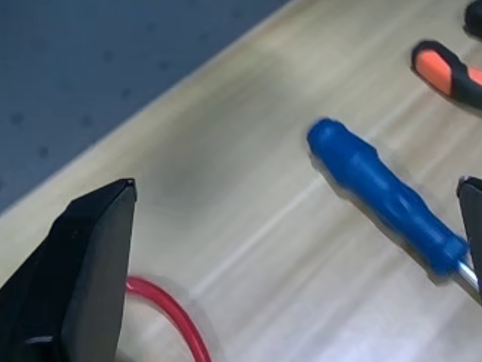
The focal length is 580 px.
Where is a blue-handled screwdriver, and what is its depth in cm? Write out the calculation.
Pixel: (349, 159)
Opposite edges: (382, 221), (412, 191)
Size in the image = sqrt((412 - 382)^2 + (221 - 191)^2) = 42 px
Actual size: about 1.8 cm
Distance from the camera = focal length * actual size / size in the image = 580 * 1.8 / 42 = 24.9 cm
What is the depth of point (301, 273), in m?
0.248
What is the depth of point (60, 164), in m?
0.281
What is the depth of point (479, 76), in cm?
28.5
